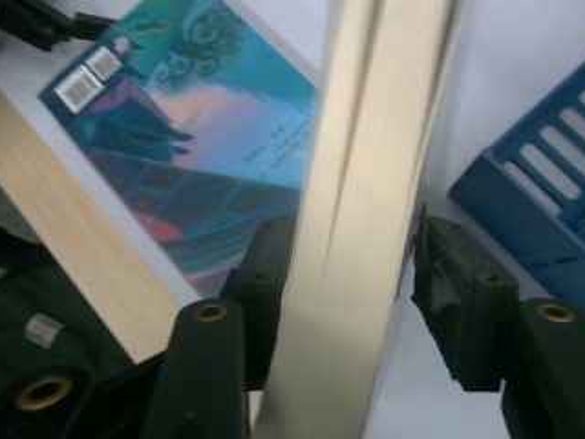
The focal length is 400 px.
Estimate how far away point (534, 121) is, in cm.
33.0
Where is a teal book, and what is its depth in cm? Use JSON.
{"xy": [180, 103], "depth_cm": 31.5}
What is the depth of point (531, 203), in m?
0.237
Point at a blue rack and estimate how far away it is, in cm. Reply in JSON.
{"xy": [584, 189], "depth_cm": 31.7}
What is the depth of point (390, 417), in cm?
30.2
